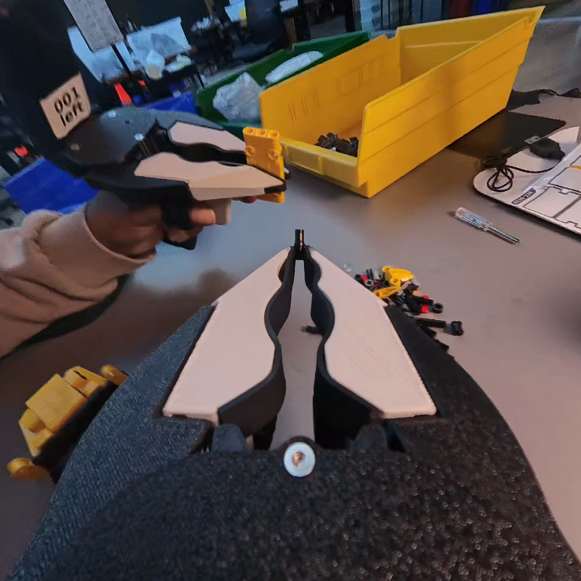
Give me the range from the camera to the small black pin at column 299, row 236. In cm, please. Digits only.
Answer: 14.1
How far off is the small screwdriver at column 485, row 224 from whoever took this picture in cm? Digits only.
Answer: 23.9
From the camera, how far is the yellow beam at column 263, row 157 in cm? Digits only.
Answer: 18.4
